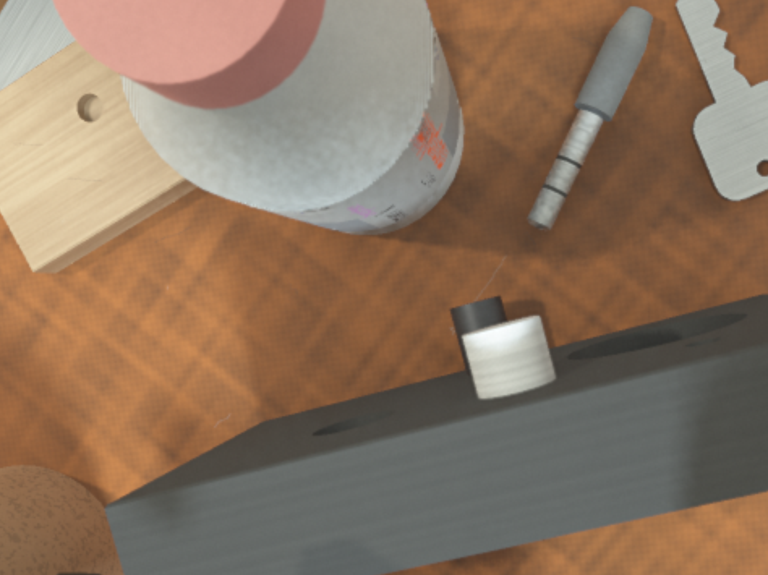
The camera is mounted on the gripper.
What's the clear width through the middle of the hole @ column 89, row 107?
0.007 meters
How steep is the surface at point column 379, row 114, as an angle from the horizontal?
62°
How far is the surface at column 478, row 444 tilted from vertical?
90°
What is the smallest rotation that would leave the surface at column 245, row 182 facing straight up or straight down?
62°
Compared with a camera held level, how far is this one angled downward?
80°
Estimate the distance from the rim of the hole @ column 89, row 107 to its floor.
0.003 meters
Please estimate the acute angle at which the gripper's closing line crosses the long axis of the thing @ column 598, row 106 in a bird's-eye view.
66°
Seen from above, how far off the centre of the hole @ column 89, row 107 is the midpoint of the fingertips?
0.133 meters
